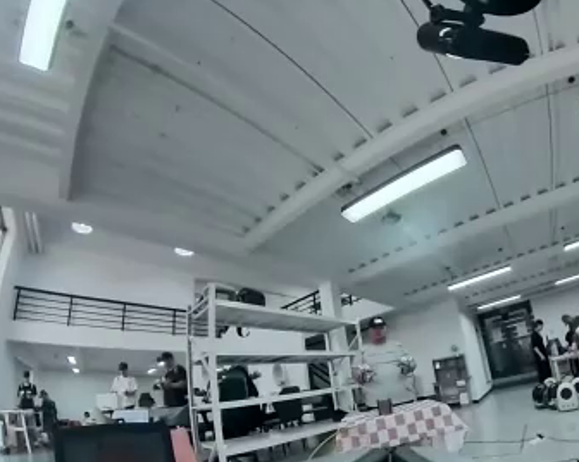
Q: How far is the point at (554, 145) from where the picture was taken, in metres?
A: 1.820 metres from the camera.
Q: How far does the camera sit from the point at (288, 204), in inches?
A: Somewhere near 110.4 inches.
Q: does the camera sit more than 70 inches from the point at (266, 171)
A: Yes.
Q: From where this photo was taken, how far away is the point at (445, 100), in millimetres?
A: 1735 millimetres from the camera.
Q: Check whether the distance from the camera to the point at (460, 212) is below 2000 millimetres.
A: No.
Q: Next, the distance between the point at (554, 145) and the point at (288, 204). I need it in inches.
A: They're about 109.9 inches apart.
